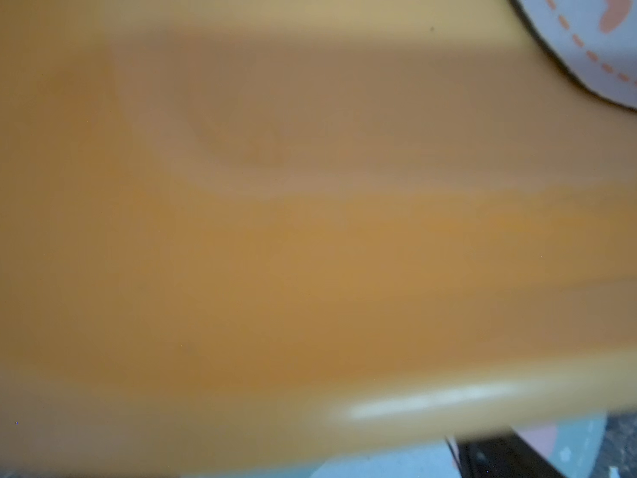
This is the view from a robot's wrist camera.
Query: How much farther from the viewer is the spot at <180, 473> than the spot at <533, 459>?
Result: 22 mm.
Query: What's the z-distance of the spot at <563, 110> from the camera?
Result: 99 mm.
Query: Quick one: depth of the spot at <178, 441>?
Result: 88 mm.
Query: Measure how far the spot at <594, 69> and the spot at <617, 19> are from each other.
Result: 15 mm.
Query: Distance of the spot at <560, 50> relative to the spot at <178, 441>?
Result: 166 mm.
Query: How far away does the spot at <594, 69> sit from the point where this was shot?
Result: 96 mm.
Query: does the spot at <560, 50> exceed 160 mm in distance from the camera
Result: Nope.
Query: The spot at <617, 19> — depth?
Result: 94 mm.
